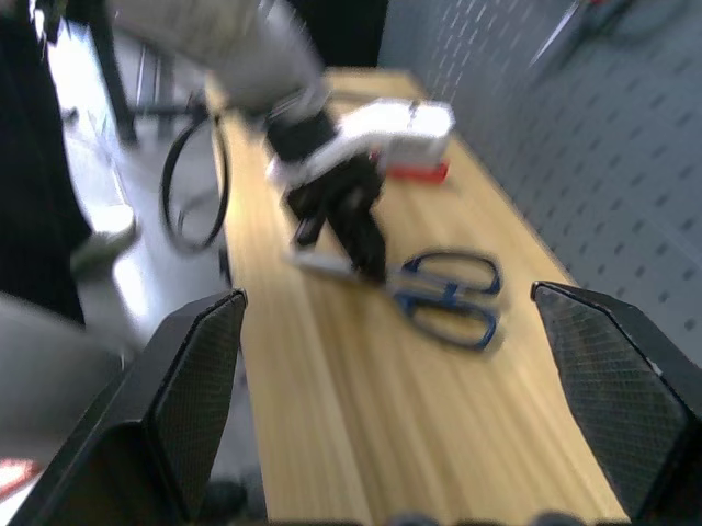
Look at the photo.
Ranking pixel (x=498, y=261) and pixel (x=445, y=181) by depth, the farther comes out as pixel (x=445, y=181).
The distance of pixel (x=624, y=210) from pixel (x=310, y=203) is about 23 centimetres.
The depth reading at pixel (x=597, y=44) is 32 centimetres.
